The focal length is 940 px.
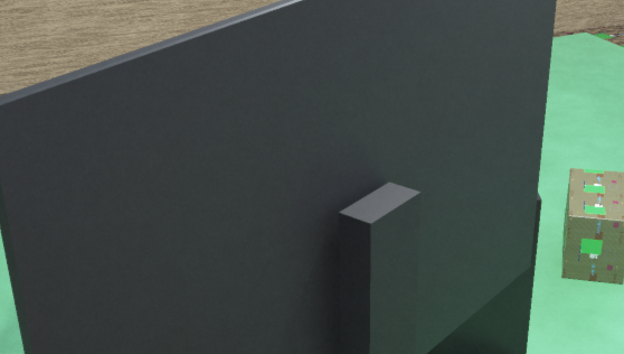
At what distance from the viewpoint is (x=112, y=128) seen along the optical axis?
433 mm

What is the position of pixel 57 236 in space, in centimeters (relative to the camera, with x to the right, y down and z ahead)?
(-11.6, 2.7, 42.4)

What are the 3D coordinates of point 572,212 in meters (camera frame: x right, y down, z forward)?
(0.278, 0.038, 1.022)

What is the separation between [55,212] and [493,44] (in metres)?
0.393

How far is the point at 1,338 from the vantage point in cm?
96.0

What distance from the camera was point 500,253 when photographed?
31.89 inches

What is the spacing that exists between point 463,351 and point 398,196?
353mm

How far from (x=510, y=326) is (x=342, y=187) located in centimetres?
37.9

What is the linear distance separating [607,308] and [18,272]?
73.5cm

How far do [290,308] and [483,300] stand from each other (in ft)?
0.907

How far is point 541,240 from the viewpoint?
1127mm

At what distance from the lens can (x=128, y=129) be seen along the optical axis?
441mm

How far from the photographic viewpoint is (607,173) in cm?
110.8

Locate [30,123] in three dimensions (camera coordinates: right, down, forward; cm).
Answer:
(-12.0, -2.3, 39.7)

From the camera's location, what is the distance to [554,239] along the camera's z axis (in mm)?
1128

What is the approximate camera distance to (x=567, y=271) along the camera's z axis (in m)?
1.044

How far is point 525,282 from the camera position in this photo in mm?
885
